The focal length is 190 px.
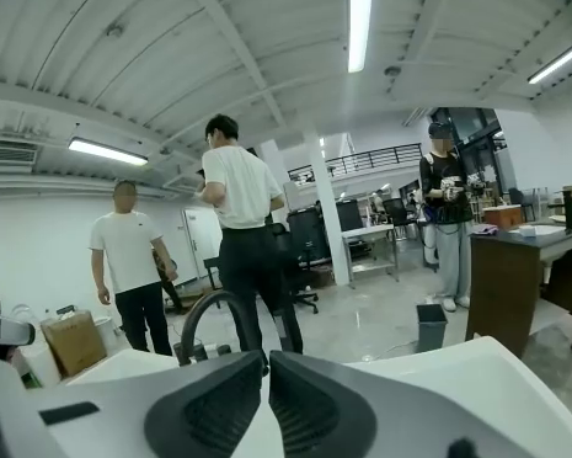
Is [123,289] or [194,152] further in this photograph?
[194,152]

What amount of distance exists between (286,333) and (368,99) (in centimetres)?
371.2

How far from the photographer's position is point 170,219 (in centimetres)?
433.0

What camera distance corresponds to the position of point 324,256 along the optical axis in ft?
10.77

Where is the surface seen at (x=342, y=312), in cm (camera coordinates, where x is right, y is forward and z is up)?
(65.3, 192.4, -91.2)

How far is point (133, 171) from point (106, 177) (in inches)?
22.32

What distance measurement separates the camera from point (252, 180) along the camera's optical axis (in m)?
1.05

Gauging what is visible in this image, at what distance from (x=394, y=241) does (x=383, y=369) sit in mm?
2525

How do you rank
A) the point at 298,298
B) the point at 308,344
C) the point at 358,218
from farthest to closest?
1. the point at 358,218
2. the point at 298,298
3. the point at 308,344

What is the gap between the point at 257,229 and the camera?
1.06 m

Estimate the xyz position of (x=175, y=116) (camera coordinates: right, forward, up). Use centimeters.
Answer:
(-148.8, 221.7, 164.1)

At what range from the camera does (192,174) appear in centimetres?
366.1

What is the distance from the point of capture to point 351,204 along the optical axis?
3.25 metres

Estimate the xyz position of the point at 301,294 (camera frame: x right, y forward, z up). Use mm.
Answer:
(222, 2353, -863)

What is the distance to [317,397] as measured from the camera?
0.217 ft

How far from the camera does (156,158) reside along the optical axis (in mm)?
2847

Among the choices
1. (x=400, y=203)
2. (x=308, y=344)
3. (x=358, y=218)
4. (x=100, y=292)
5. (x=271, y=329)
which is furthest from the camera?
(x=400, y=203)

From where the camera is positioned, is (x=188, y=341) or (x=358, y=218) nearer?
(x=188, y=341)

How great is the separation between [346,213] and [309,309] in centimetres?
181.7

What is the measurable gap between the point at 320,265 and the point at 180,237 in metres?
3.72

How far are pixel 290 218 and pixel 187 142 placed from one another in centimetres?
226.2

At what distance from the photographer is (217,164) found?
919 millimetres

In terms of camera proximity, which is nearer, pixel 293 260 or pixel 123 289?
pixel 123 289
